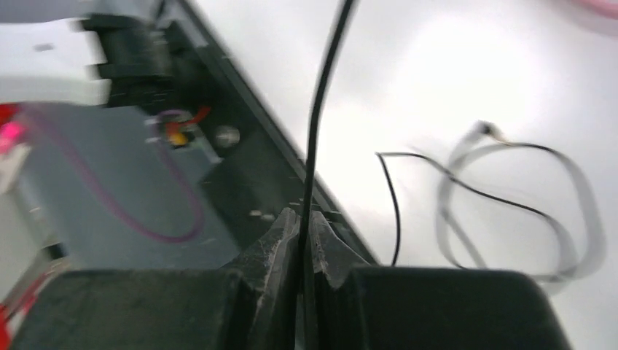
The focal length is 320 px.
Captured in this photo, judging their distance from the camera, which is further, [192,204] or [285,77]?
[192,204]

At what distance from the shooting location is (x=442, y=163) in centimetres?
31.4

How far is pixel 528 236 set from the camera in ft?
0.946

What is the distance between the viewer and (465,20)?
292 mm

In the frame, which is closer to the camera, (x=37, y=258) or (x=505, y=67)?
(x=505, y=67)

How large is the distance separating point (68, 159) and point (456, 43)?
665mm

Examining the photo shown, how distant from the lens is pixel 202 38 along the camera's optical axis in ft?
1.382

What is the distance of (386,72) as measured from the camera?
1.072 ft

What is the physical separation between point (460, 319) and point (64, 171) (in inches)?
29.20

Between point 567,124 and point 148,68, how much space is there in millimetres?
387

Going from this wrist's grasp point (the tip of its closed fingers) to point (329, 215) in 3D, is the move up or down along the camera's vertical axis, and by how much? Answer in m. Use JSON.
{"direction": "down", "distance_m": 0.031}

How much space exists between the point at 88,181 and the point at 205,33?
36.3 centimetres

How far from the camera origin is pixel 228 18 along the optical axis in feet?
1.322

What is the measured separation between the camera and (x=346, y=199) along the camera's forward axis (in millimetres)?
361

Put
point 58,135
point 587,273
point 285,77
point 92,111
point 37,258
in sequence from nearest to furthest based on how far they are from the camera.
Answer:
point 587,273, point 285,77, point 92,111, point 58,135, point 37,258

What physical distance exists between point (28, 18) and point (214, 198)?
1.769 ft

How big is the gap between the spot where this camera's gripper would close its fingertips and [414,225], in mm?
220

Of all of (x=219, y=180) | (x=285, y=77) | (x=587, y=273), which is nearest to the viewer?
(x=587, y=273)

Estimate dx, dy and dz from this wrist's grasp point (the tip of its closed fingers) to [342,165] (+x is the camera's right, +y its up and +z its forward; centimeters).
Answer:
(4.3, 2.7, 21.0)

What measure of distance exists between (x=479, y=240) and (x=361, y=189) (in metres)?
0.126

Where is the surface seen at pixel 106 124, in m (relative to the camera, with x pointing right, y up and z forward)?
(-0.337, 0.083, 0.526)

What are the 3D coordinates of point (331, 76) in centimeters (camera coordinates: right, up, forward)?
(2.9, 10.8, 35.3)

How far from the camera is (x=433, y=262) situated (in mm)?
328

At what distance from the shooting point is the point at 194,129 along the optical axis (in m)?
0.441

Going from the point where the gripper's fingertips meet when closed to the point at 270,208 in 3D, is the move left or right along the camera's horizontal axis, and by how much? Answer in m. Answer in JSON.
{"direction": "left", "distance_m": 0.043}

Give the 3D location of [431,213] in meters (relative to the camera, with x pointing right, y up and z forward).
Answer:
(0.128, -0.041, 0.323)

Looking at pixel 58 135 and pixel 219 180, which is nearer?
pixel 219 180
